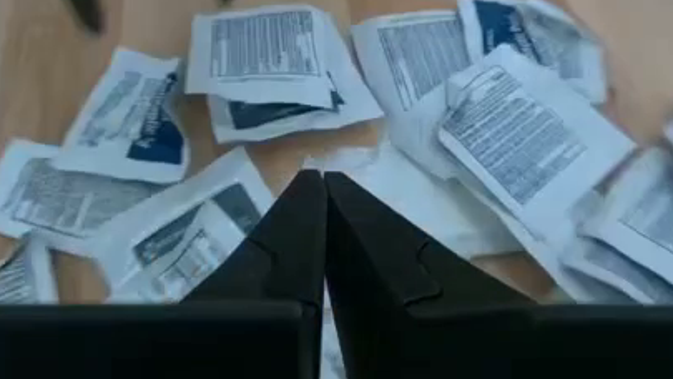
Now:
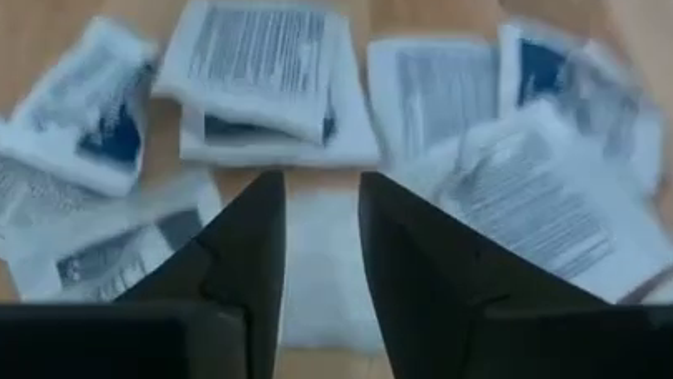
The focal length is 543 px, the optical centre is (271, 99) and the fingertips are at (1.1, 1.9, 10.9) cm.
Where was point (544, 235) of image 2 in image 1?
[527, 144]
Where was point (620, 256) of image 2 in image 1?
[589, 152]
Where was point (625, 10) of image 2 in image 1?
out of view
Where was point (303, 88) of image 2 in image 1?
[307, 70]
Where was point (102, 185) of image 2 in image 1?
[157, 177]
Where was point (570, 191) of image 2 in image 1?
[540, 109]
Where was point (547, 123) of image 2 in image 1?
[510, 62]
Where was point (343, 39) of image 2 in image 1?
[330, 27]
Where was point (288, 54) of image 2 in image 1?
[289, 45]
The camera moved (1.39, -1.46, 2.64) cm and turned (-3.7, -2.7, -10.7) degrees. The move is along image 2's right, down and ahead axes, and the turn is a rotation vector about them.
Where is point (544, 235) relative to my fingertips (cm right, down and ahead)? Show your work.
Match in image 1: (527, 144)
Lens distortion: small
With the camera's turn undone = (527, 144) rotated by (3.7, 2.7, 10.7) degrees = (547, 160)
Parallax in y = 160 - 235 = -75 px
Pixels from centre = 160 - 99 = 61 px
Depth = (focal length · move down - pixels from centre · move ahead) / parallax = (543 · (-1.46) - 61 · 2.64) / (-75) = (-792.78 - 161.04) / (-75) = -953.82 / (-75) = 12.7 cm
Right of the camera = (x - centre x) · depth / focal length = (544 - 271) · 12.7 / 543 = 6.4 cm
Down from the camera = (y - centre y) · depth / focal length = (235 - 99) · 12.7 / 543 = 3.2 cm
From the fingertips = (right, down, depth) - fingertips = (6.4, 3.2, 12.7) - (1.1, 1.9, 10.9) = (5.3, 1.3, 1.8) cm
Between the fingers? no
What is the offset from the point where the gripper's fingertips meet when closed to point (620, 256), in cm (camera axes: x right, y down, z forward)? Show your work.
Match in image 1: (589, 152)
Lens distortion: small
With the camera's turn undone = (589, 152) rotated by (3.7, 2.7, 10.7) degrees = (609, 180)
Parallax in y = 180 - 256 = -76 px
Pixels from centre = 180 - 99 = 81 px
Depth = (focal length · move down - pixels from centre · move ahead) / parallax = (543 · (-1.46) - 81 · 2.64) / (-76) = (-792.78 - 213.84) / (-76) = -1006.62 / (-76) = 13.2 cm
Right of the camera ≈ 8.6 cm
Down from the camera ≈ 3.9 cm
From the fingertips = (right, down, depth) - fingertips = (8.6, 3.9, 13.2) - (1.1, 1.9, 10.9) = (7.5, 2.0, 2.3) cm
Between the fingers? no
